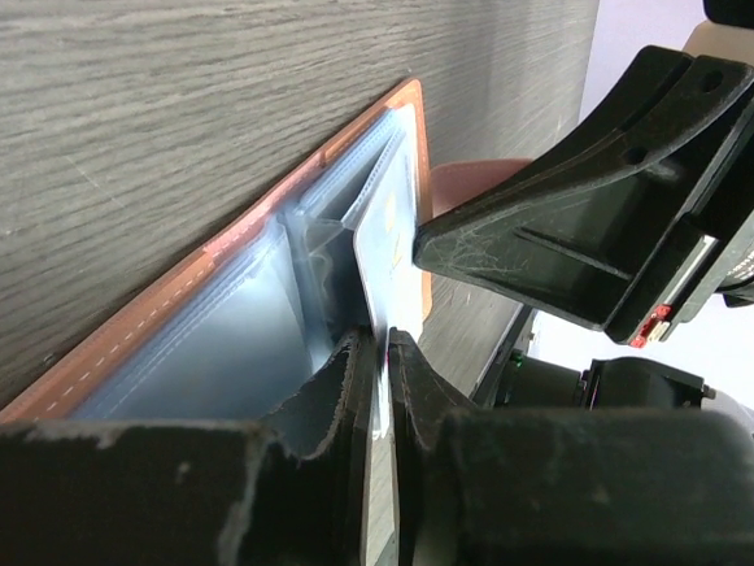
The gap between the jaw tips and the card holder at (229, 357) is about 5.2 centimeters.
